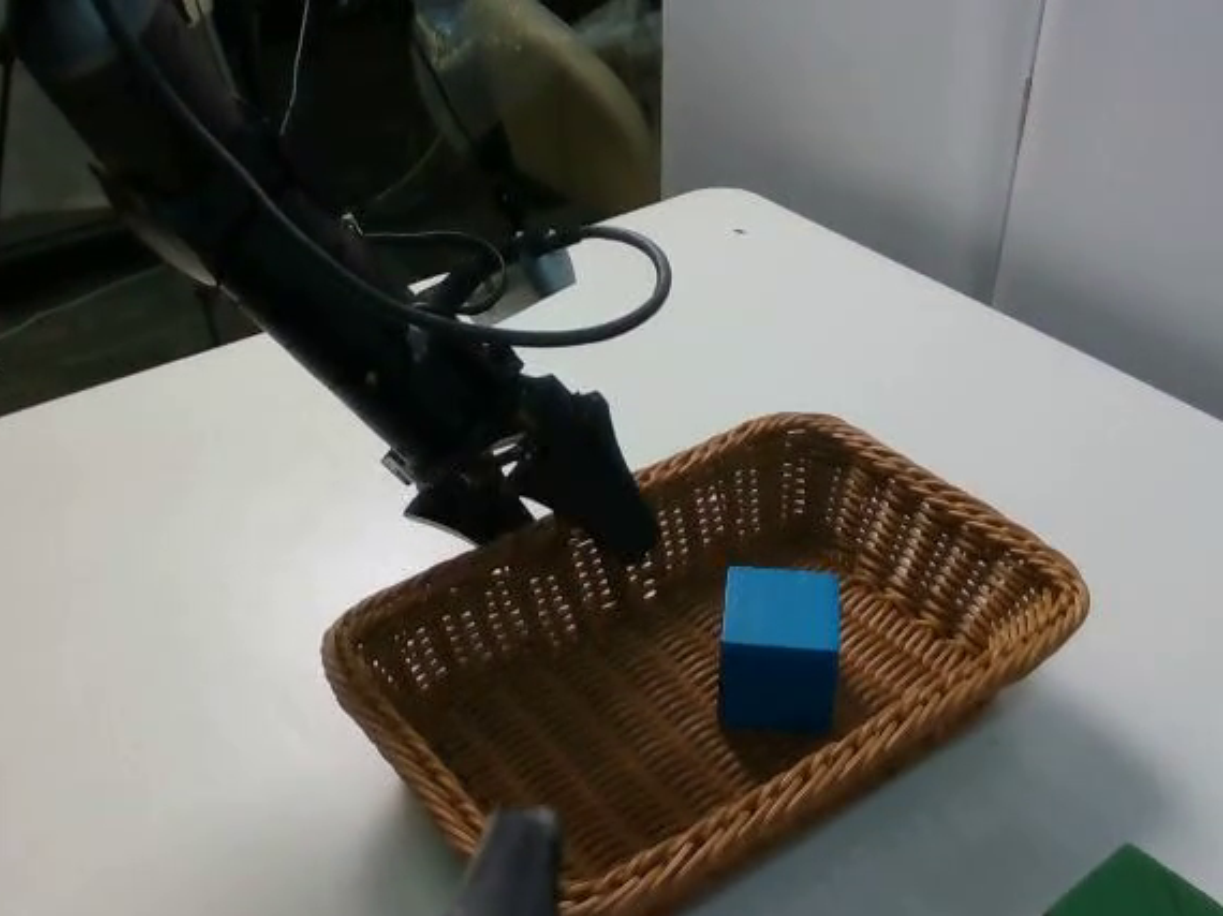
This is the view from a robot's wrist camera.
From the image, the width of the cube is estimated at 48 mm.
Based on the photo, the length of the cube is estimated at 71 mm.
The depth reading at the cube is 549 mm.
